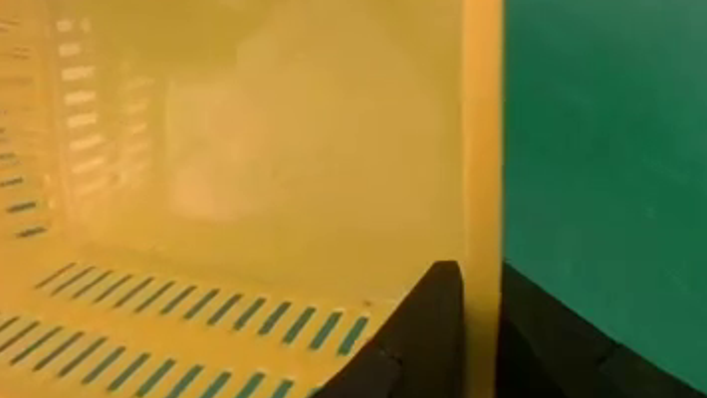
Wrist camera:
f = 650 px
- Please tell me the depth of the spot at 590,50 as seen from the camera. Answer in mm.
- Approximately 233 mm.
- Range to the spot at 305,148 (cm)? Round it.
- About 16 cm.
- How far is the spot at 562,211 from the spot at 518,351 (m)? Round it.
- 0.18 m
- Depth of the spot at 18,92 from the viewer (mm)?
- I'd estimate 176 mm.
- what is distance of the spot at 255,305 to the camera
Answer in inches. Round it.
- Looks like 6 in.
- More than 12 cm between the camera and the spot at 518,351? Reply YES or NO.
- NO
